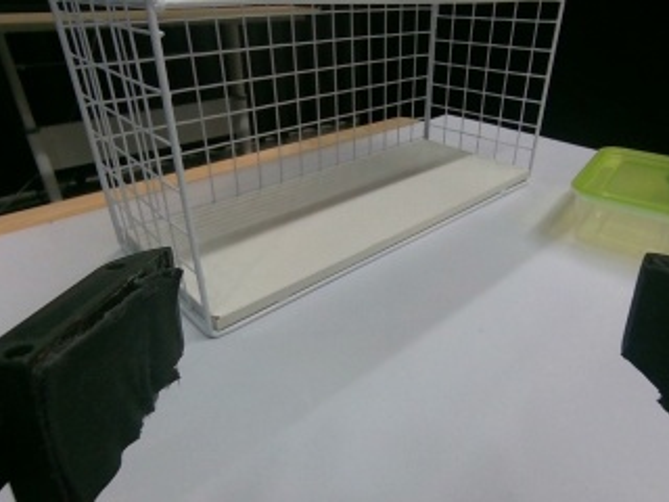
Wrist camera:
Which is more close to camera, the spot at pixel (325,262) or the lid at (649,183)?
spot at pixel (325,262)
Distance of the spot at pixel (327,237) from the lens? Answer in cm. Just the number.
37.6
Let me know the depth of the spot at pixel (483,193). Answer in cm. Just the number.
45.4
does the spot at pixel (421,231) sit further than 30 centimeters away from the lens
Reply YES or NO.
YES.
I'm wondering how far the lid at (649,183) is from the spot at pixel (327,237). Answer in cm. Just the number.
32.3
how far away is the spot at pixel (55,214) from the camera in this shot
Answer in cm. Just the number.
46.0
